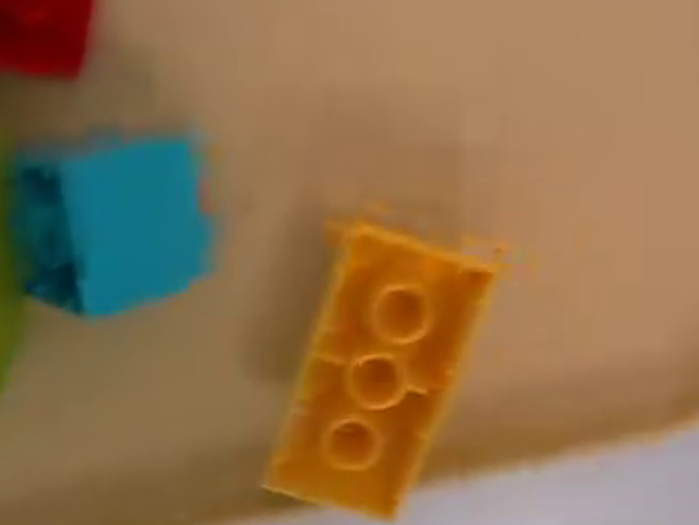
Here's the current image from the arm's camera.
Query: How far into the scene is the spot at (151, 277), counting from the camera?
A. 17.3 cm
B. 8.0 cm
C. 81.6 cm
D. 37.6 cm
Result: A
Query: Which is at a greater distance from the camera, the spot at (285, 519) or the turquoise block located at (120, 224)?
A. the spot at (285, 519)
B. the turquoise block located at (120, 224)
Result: A
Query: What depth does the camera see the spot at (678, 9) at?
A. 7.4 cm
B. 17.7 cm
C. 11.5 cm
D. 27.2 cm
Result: B
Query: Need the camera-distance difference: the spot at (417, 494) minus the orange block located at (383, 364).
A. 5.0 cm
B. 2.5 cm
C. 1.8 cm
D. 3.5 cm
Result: D
